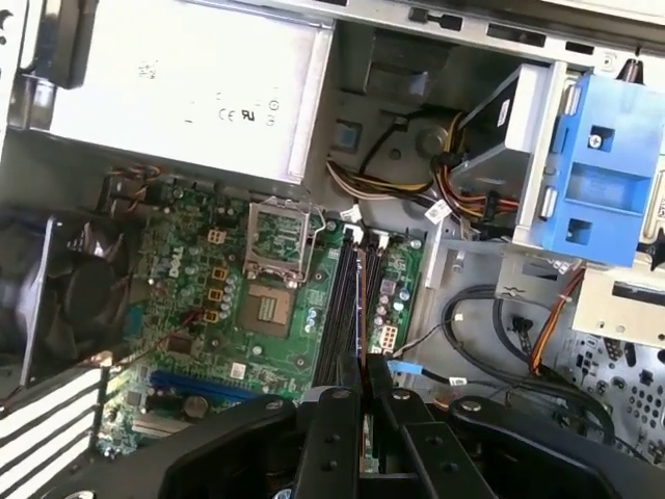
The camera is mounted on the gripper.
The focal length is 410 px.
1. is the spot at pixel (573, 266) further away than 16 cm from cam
yep
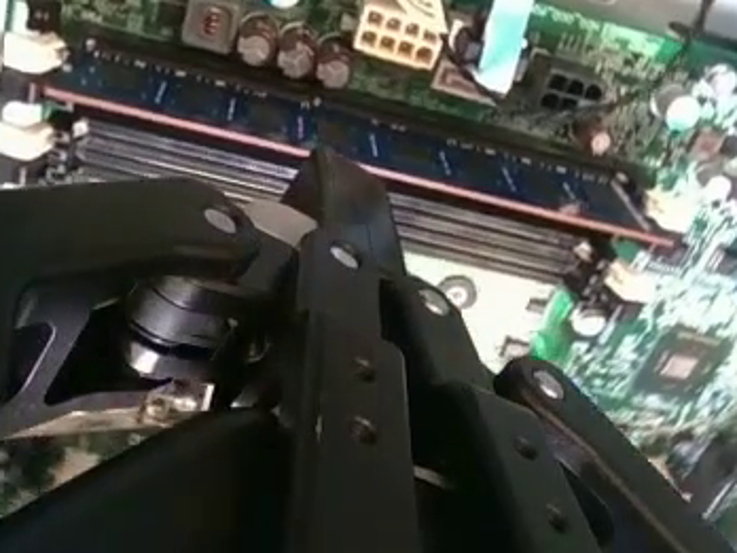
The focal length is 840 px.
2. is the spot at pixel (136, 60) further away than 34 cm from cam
nope
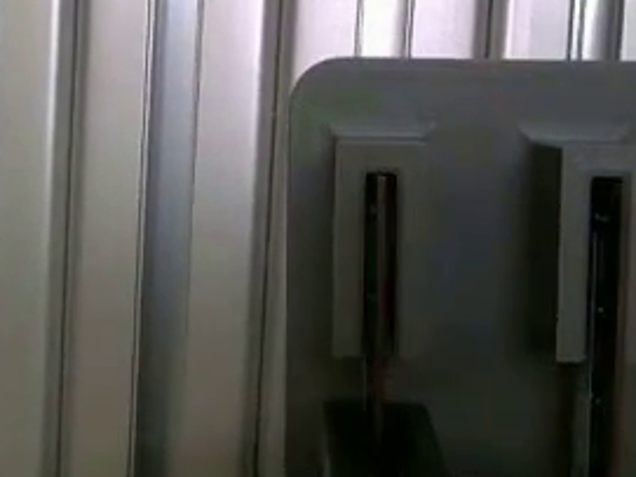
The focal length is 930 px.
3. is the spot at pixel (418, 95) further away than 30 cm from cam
nope
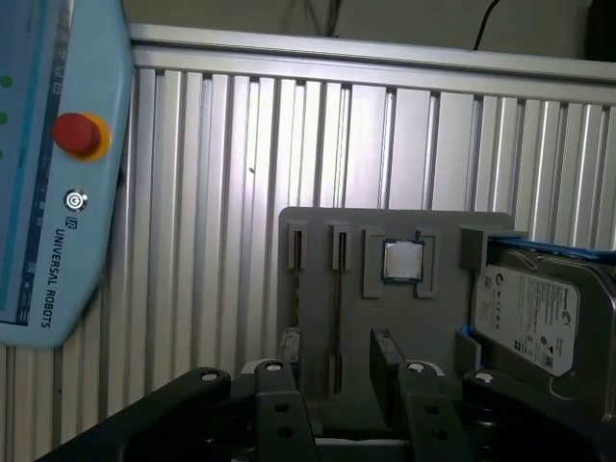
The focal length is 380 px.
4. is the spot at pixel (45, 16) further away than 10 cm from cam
yep
